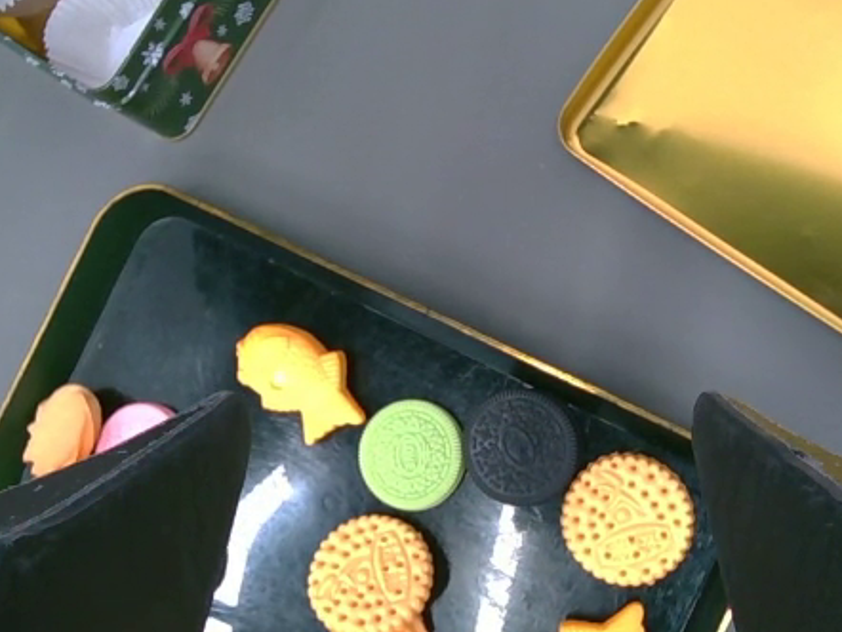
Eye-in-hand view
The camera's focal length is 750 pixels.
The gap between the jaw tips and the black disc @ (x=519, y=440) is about 0.142 metres.
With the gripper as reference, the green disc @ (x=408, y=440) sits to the left.
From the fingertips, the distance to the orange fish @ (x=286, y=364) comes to 0.180 metres.
